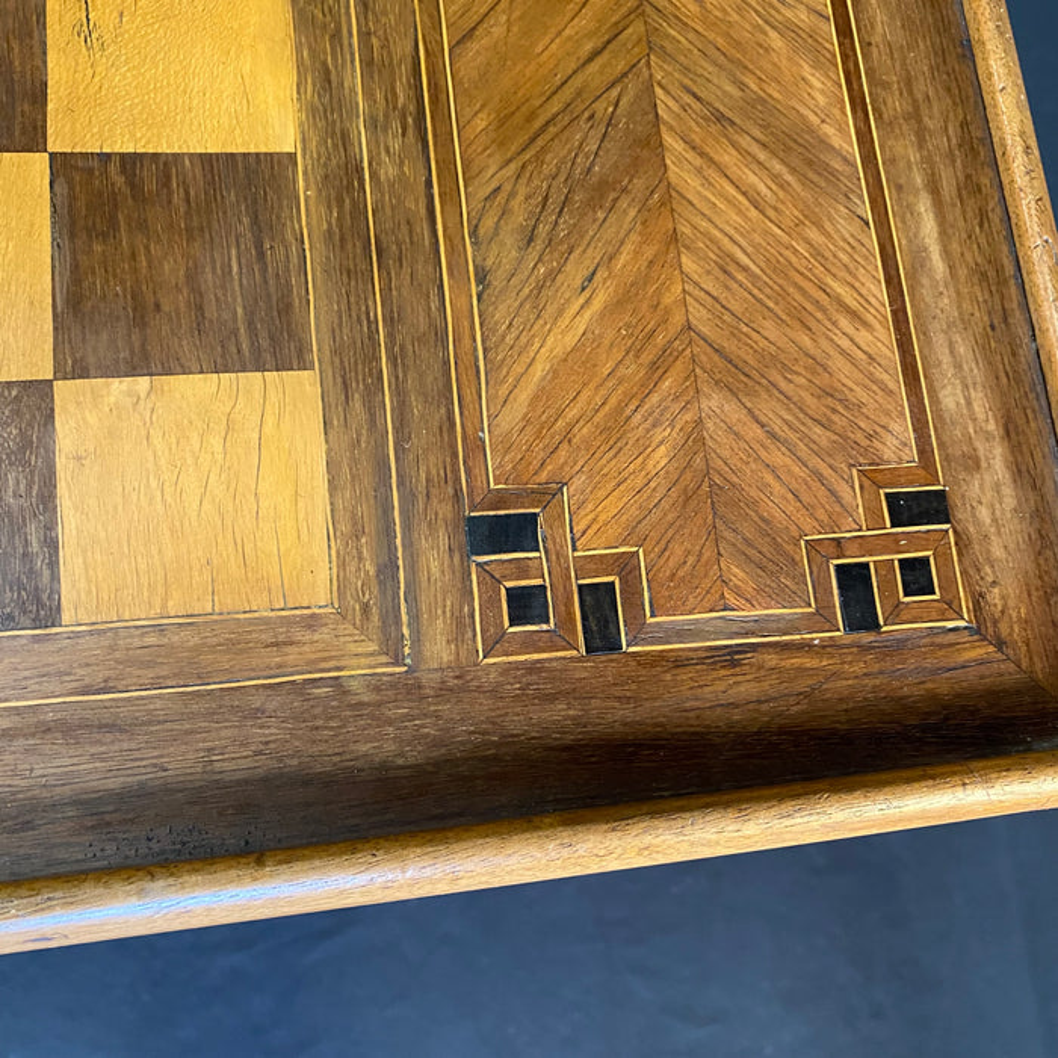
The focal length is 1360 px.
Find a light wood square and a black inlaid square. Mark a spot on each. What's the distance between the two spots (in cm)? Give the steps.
Light wood square: at (191, 496), depth ≈ 21.8 cm
Black inlaid square: at (600, 617), depth ≈ 22.3 cm
Offset in the image plane ≈ 6.9 cm
Depth offset = 22.3 - 21.8 = 0.5 cm
Straight-line distance = √(offset in the image plane² + depth offset²) = √(6.9² + 0.5²) = 6.9 cm
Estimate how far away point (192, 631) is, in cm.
21.5
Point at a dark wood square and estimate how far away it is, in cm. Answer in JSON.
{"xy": [179, 263], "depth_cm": 22.3}
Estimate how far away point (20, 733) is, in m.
0.210
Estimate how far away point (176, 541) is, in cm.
21.7
